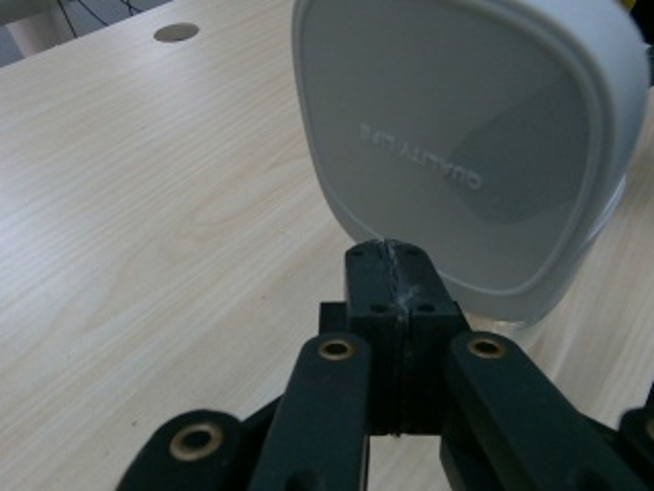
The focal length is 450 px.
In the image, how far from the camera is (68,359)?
0.765ft

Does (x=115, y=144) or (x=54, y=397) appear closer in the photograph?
(x=54, y=397)

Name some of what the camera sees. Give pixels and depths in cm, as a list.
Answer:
- lid (466, 131): 12.7 cm

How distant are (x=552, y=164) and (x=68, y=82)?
459 mm

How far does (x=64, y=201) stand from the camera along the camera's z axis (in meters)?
0.315

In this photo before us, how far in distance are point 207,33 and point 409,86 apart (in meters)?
0.438

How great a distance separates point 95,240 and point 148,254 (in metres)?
0.040

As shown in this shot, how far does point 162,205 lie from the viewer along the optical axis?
1.004ft

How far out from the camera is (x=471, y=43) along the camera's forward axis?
110mm

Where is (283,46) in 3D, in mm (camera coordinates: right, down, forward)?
(-45, -208, 464)

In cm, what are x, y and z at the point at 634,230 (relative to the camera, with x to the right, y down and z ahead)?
(19.2, -1.0, 26.7)

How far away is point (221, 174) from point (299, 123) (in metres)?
0.082

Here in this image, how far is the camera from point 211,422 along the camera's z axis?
0.063m

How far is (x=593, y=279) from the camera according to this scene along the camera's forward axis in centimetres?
24.4

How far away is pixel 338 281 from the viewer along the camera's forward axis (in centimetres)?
25.5

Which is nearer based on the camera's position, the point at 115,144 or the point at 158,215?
the point at 158,215

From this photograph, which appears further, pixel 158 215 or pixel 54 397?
pixel 158 215

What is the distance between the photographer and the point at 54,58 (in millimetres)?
468
